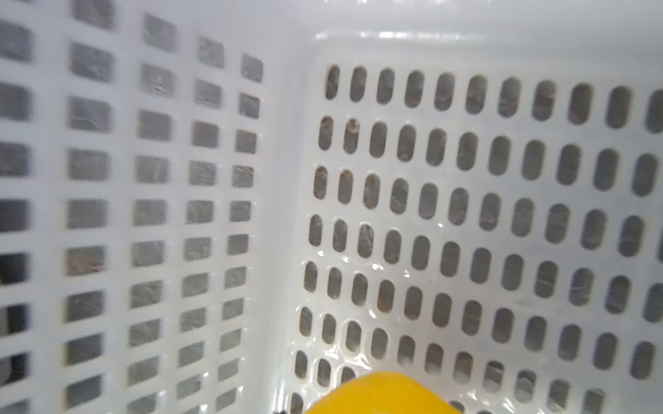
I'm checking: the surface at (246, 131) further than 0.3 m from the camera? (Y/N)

N

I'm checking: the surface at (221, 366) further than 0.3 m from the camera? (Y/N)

N

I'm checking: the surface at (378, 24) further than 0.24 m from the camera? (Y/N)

N

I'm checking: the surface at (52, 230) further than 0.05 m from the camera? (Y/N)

Y

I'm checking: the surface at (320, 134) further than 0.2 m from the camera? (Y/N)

N

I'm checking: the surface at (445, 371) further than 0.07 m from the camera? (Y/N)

Y

